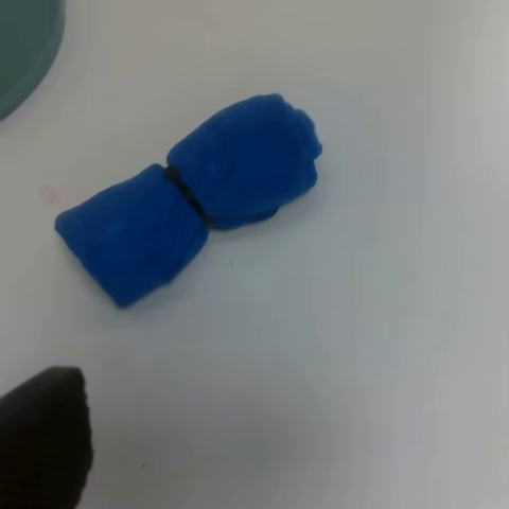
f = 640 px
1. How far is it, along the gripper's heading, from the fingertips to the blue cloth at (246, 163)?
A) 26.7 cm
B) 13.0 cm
A)
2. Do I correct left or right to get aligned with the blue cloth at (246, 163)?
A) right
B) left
B)
